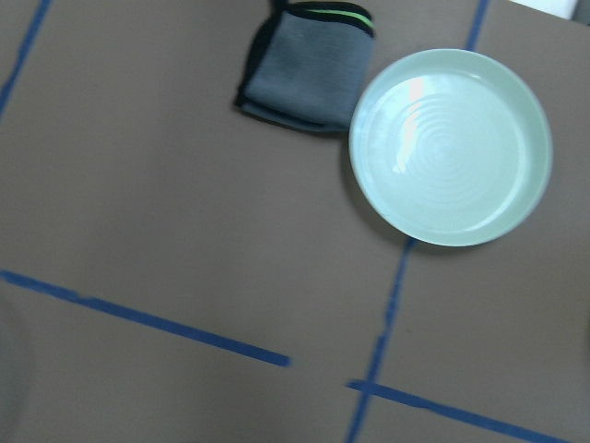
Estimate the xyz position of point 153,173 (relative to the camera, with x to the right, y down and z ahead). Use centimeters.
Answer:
(-13.0, -4.2, 38.8)

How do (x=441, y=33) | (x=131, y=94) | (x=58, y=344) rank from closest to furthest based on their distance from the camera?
1. (x=58, y=344)
2. (x=131, y=94)
3. (x=441, y=33)

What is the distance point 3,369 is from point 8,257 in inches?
3.78

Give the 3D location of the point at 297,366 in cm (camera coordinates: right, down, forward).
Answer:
(0.1, 12.6, 36.5)

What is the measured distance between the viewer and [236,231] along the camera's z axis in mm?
380

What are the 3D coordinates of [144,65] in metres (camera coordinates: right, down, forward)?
(-0.146, -0.148, 0.410)

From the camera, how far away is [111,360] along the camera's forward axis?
368 mm

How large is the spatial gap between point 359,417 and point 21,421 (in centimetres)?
28.7

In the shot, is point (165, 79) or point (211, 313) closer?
point (211, 313)

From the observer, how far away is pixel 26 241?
371 mm

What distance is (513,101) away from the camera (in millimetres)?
408

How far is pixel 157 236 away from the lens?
0.38m

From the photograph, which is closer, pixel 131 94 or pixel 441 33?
pixel 131 94

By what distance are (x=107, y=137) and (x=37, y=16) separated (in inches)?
5.72

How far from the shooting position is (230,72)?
41.3 centimetres

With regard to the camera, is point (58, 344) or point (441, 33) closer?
point (58, 344)

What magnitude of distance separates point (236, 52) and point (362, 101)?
133 mm

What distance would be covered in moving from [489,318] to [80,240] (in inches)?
14.50

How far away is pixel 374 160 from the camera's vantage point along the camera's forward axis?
1.304ft

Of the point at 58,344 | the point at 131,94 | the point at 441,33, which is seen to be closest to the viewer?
the point at 58,344

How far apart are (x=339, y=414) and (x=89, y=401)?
214mm

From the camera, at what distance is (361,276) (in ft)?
1.25

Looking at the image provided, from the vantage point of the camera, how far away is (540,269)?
39.0 cm
